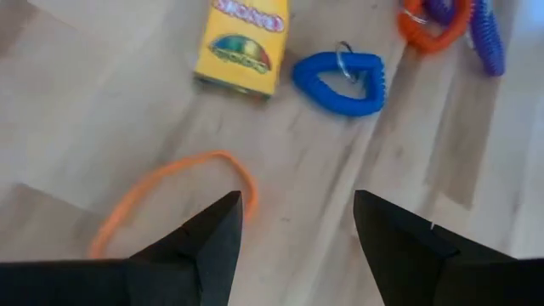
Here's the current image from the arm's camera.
Along where the gripper points, the separation between its tips and the yellow-and-green cardboard crayon box @ x=242, y=47 is 40 millimetres.
With respect to the gripper tips, the lateral displacement of the yellow-and-green cardboard crayon box @ x=242, y=47 is 27 millimetres left.
The gripper, to aim squarely at the yellow-and-green cardboard crayon box @ x=242, y=47, must move in the image up.
